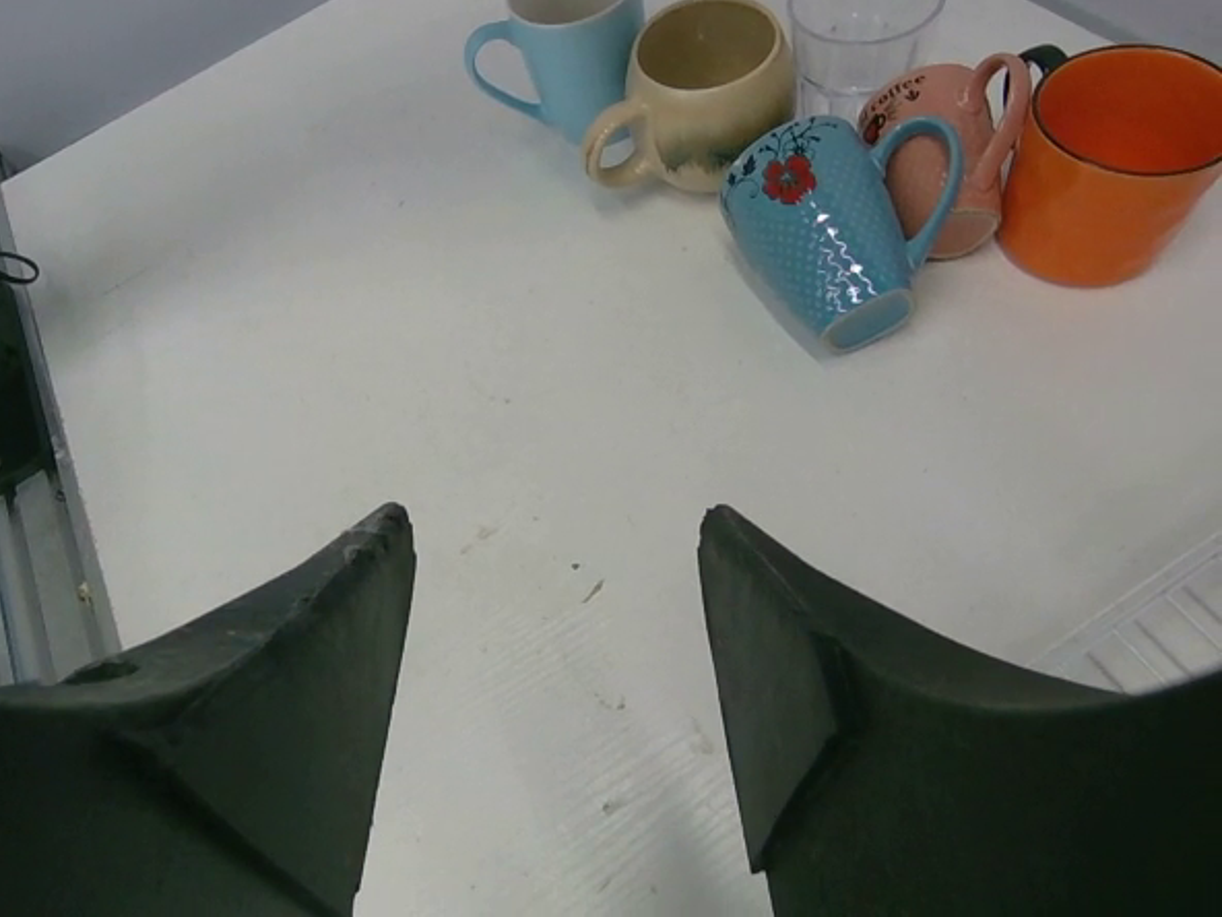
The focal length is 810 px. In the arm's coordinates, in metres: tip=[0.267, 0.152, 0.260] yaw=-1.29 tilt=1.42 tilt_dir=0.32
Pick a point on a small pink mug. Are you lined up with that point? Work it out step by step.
Small pink mug: pixel (948, 91)
Where the gripper would land if lowered vertically: (673, 745)
Offset right in the image ≈ 0.170 m
Offset up in the image ≈ 0.308 m
Image right, in the arm's axes = (cos(yaw), sin(yaw)) = (cos(-1.29), sin(-1.29)) = (0.277, -0.961)
Image up, in the arm's axes = (-sin(yaw), cos(yaw)) = (0.961, 0.277)
Move = offset right × image right + offset up × image up = 0.170 × (0.277, -0.961) + 0.308 × (0.961, 0.277) = (0.343, -0.078) m
Target = tip + move = (0.267, 0.152) + (0.343, -0.078) = (0.610, 0.074) m
Distance to move = √(0.343² + (-0.078)²) = 0.352 m
Lined up (within 0.02 m)? 0.352 ≥ 0.02, so no
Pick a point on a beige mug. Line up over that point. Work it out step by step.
Beige mug: pixel (715, 106)
Where the gripper would land if lowered vertically: (673, 745)
Offset right in the image ≈ 0.050 m
Offset up in the image ≈ 0.313 m
Image right, in the arm's axes = (cos(yaw), sin(yaw)) = (cos(-1.29), sin(-1.29)) = (0.277, -0.961)
Image up, in the arm's axes = (-sin(yaw), cos(yaw)) = (0.961, 0.277)
Move = offset right × image right + offset up × image up = 0.050 × (0.277, -0.961) + 0.313 × (0.961, 0.277) = (0.315, 0.039) m
Target = tip + move = (0.267, 0.152) + (0.315, 0.039) = (0.582, 0.191) m
Distance to move = √(0.315² + 0.039²) = 0.317 m
Already lined up (within 0.02 m)? 0.317 ≥ 0.02, so no
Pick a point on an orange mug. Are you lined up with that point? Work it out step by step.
Orange mug: pixel (1101, 230)
Where the gripper would land if lowered vertically: (673, 745)
Offset right in the image ≈ 0.224 m
Offset up in the image ≈ 0.218 m
Image right, in the arm's axes = (cos(yaw), sin(yaw)) = (cos(-1.29), sin(-1.29)) = (0.277, -0.961)
Image up, in the arm's axes = (-sin(yaw), cos(yaw)) = (0.961, 0.277)
Move = offset right × image right + offset up × image up = 0.224 × (0.277, -0.961) + 0.218 × (0.961, 0.277) = (0.272, -0.155) m
Target = tip + move = (0.267, 0.152) + (0.272, -0.155) = (0.539, -0.003) m
Distance to move = √(0.272² + (-0.155)²) = 0.313 m
Lined up (within 0.02 m)? 0.313 ≥ 0.02, so no
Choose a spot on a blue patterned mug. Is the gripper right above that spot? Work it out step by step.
Blue patterned mug: pixel (806, 203)
Where the gripper would land if lowered vertically: (673, 745)
Offset right in the image ≈ 0.086 m
Offset up in the image ≈ 0.238 m
Image right, in the arm's axes = (cos(yaw), sin(yaw)) = (cos(-1.29), sin(-1.29)) = (0.277, -0.961)
Image up, in the arm's axes = (-sin(yaw), cos(yaw)) = (0.961, 0.277)
Move = offset right × image right + offset up × image up = 0.086 × (0.277, -0.961) + 0.238 × (0.961, 0.277) = (0.253, -0.017) m
Target = tip + move = (0.267, 0.152) + (0.253, -0.017) = (0.520, 0.135) m
Distance to move = √(0.253² + (-0.017)²) = 0.254 m
Lined up (within 0.02 m)? 0.254 ≥ 0.02, so no
